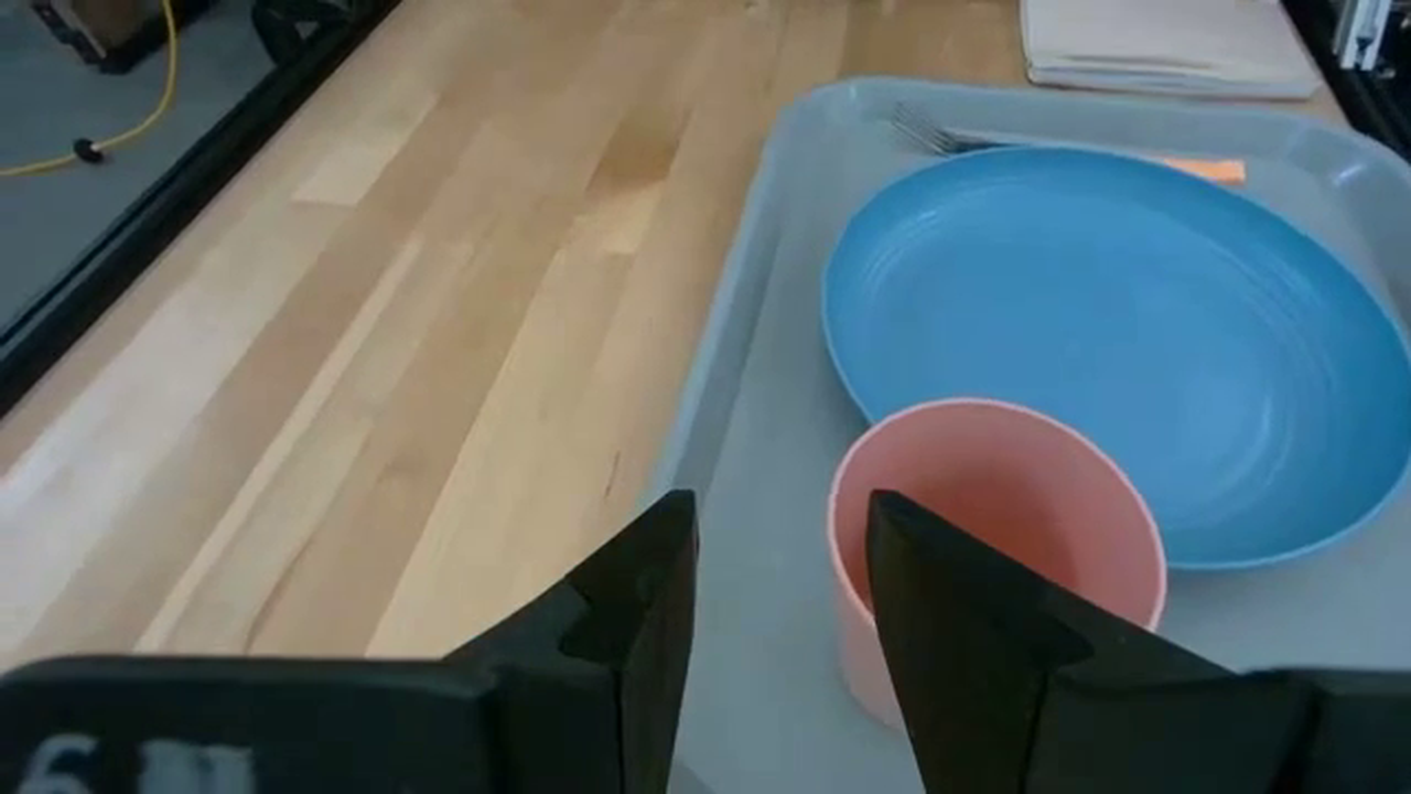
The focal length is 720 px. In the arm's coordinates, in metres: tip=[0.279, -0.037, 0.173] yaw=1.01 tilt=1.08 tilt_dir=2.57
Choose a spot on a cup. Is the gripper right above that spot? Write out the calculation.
Cup: at (997, 466)
Spot straight below the gripper: below the picture
Error right in the picture ≈ 0.078 m
Error up in the picture ≈ 0.073 m
Picture right, in the arm's axes = (cos(yaw), sin(yaw)) = (cos(1.01), sin(1.01)) = (0.532, 0.847)
Picture up, in the arm's axes = (-sin(yaw), cos(yaw)) = (-0.847, 0.532)
Move = error right * picture right + error up * picture up = 0.078 * (0.532, 0.847) + 0.073 * (-0.847, 0.532) = (-0.020, 0.105) m
Target = tip + move = (0.279, -0.037) + (-0.020, 0.105) = (0.259, 0.068) m
Length of the move = sqrt((-0.020)^2 + 0.105^2) = 0.107 m
Lined up (within 0.02 m)? 0.107 >= 0.02, so no
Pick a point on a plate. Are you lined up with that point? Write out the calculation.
Plate: at (1065, 283)
Spot straight below the gripper: below the picture
Error right in the picture ≈ 0.181 m
Error up in the picture ≈ 0.245 m
Picture right, in the arm's axes = (cos(yaw), sin(yaw)) = (cos(1.01), sin(1.01)) = (0.532, 0.847)
Picture up, in the arm's axes = (-sin(yaw), cos(yaw)) = (-0.847, 0.532)
Move = error right * picture right + error up * picture up = 0.181 * (0.532, 0.847) + 0.245 * (-0.847, 0.532) = (-0.111, 0.284) m
Target = tip + move = (0.279, -0.037) + (-0.111, 0.284) = (0.168, 0.247) m
Length of the move = sqrt((-0.111)^2 + 0.284^2) = 0.305 m
Lined up (within 0.02 m)? 0.305 >= 0.02, so no
